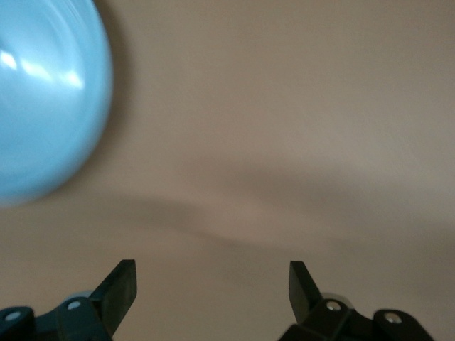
How far in front of the end effector tip, along its axis, is the blue plate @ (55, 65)?
around 2.0in

In this camera frame, is the blue plate above or below where the gripper is pointing, i.e. should it move up or down?
up

State the lateral offset of the blue plate with respect to the gripper tips.
left by 4.7in

